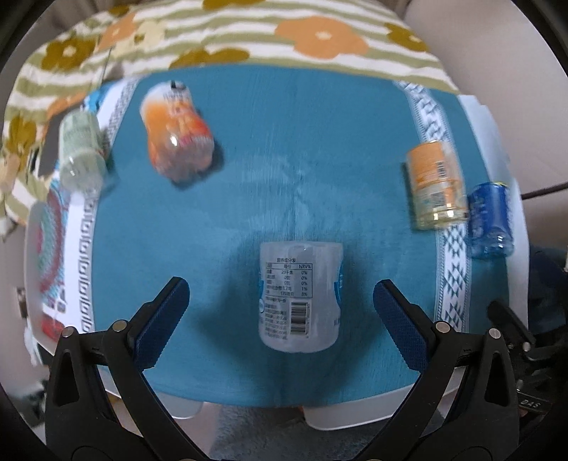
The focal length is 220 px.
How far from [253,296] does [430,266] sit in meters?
0.190

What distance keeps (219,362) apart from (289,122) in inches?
10.03

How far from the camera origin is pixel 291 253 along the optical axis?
13.2 cm

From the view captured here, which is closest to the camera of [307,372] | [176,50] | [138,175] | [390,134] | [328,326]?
[328,326]

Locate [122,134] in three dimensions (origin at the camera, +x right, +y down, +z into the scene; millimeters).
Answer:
(-203, -105, 208)

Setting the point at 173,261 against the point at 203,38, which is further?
the point at 203,38

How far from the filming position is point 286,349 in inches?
4.85

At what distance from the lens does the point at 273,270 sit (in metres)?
0.135

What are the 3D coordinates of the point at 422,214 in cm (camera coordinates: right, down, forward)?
(13.4, -0.3, 18.0)

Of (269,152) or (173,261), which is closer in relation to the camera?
(173,261)

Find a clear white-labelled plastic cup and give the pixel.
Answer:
(301, 296)

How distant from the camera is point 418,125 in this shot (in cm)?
23.4

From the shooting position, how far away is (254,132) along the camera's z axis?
0.215 meters

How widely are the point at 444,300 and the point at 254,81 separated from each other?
1.145 ft

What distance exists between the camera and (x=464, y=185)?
22.2 centimetres

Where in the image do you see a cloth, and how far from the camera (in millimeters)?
[248, 149], 210 millimeters

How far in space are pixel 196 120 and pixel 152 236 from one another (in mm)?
118

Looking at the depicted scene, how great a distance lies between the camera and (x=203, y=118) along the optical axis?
216 millimetres

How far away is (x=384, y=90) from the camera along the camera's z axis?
24.2 cm
